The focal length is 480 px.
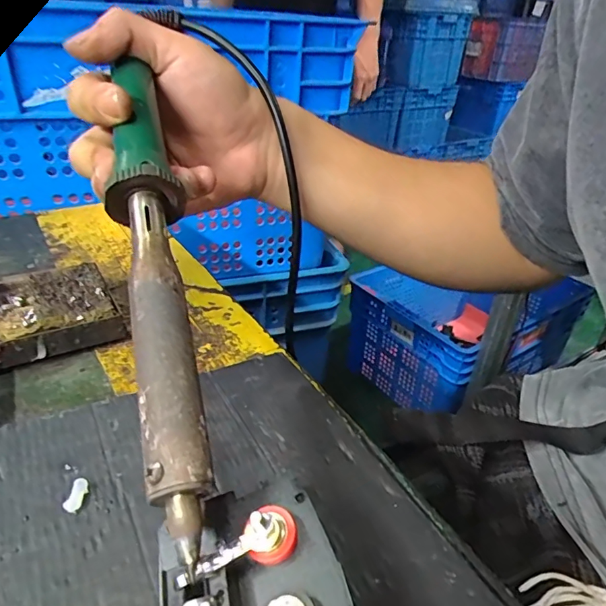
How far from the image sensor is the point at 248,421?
0.22m

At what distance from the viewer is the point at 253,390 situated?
0.24 m

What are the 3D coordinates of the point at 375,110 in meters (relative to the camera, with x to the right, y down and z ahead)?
(0.336, -0.892, 2.220)

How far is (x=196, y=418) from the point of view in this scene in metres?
0.15

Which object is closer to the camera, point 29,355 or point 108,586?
point 108,586

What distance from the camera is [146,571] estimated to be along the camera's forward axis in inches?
6.33

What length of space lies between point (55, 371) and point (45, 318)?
2.9 centimetres

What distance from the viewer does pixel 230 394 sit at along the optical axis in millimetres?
234

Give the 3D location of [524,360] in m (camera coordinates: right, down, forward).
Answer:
(0.577, 0.150, 1.244)

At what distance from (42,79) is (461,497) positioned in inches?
19.53

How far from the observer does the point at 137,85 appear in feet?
0.81

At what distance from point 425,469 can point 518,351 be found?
0.98 metres

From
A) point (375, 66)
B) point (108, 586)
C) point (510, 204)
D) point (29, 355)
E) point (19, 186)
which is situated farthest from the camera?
point (375, 66)

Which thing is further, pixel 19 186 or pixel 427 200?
pixel 19 186

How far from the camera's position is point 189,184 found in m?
0.22

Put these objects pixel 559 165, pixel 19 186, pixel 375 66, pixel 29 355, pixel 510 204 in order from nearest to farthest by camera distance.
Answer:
pixel 29 355, pixel 559 165, pixel 510 204, pixel 19 186, pixel 375 66

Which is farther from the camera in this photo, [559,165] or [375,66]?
[375,66]

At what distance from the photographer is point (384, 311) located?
1.20 meters

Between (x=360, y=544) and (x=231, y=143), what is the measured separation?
210mm

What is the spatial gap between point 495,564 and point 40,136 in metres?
0.53

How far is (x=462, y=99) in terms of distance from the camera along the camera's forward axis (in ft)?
8.56

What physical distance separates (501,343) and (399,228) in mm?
792

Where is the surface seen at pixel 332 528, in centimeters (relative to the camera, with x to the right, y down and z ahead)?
(1.1, 8.3, 17.5)
